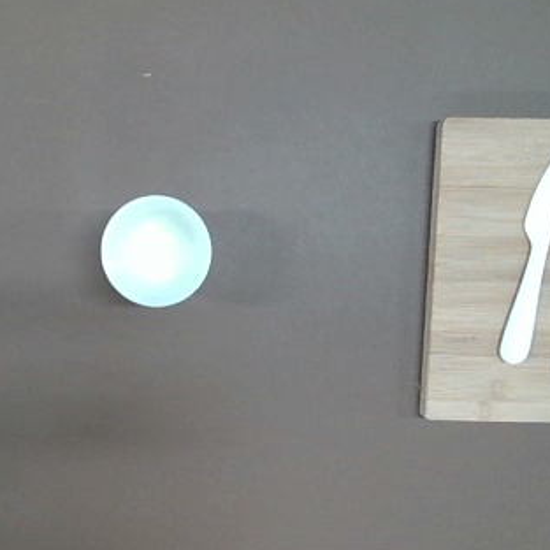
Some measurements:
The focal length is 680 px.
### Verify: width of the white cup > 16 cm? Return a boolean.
false

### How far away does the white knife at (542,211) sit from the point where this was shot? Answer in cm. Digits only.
52.3

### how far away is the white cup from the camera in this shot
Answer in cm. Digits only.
48.8

